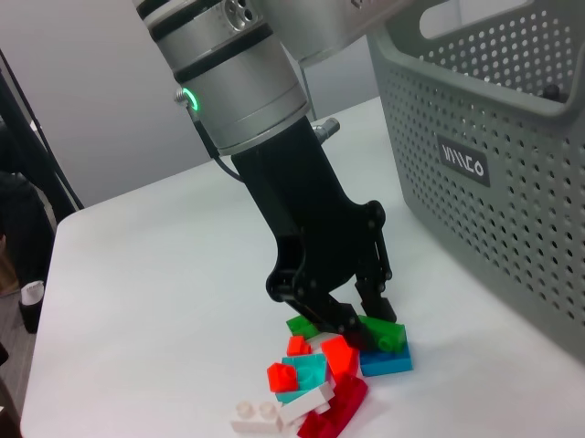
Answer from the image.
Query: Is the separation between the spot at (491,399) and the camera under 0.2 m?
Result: No.
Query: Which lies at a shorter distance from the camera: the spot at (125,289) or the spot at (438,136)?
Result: The spot at (438,136).
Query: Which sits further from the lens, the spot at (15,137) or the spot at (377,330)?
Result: The spot at (15,137).
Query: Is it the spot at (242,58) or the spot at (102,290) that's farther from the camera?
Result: The spot at (102,290).
